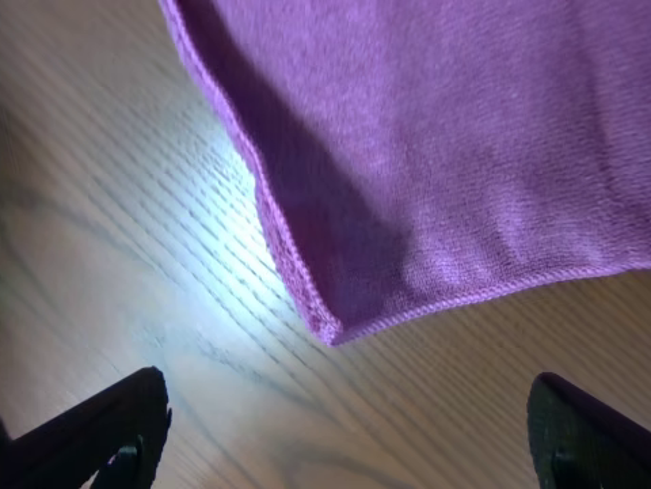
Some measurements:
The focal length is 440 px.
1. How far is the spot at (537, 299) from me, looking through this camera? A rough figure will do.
about 7 inches
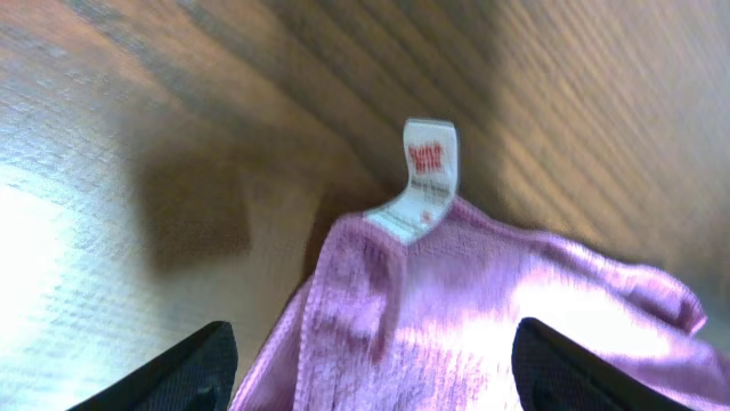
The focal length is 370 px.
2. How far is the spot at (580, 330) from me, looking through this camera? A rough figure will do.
about 8 inches
